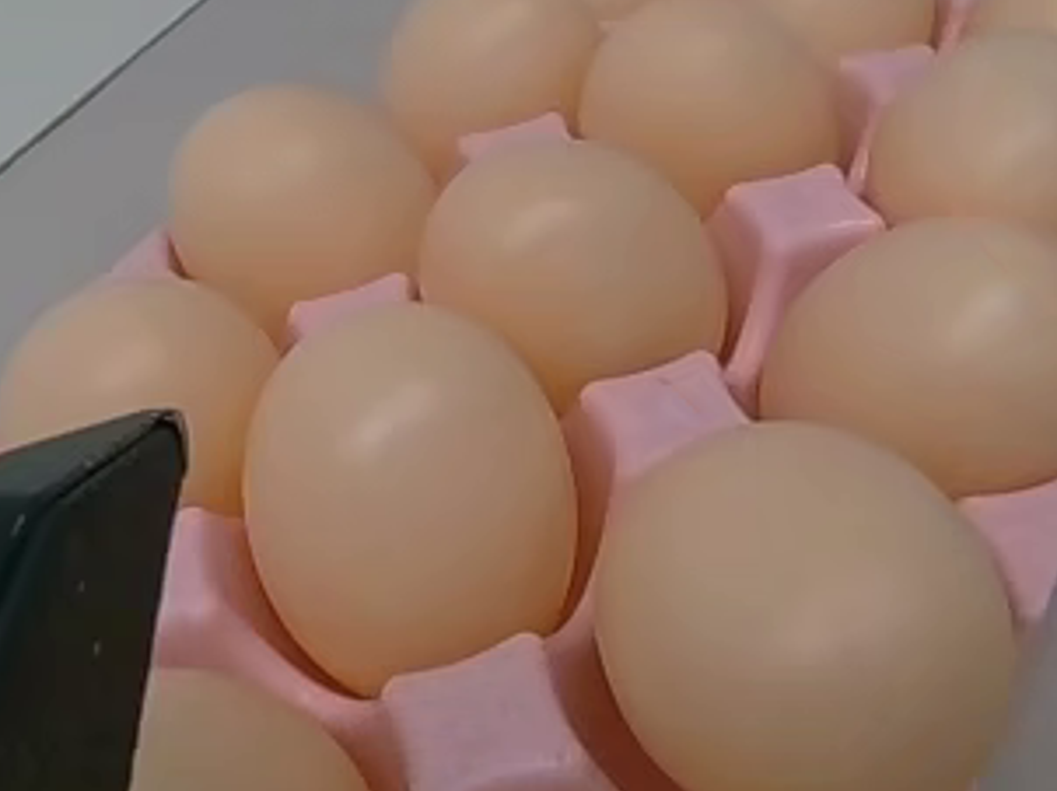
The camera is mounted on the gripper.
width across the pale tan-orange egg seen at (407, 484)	3.6 centimeters
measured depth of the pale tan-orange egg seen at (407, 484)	14.6 centimeters
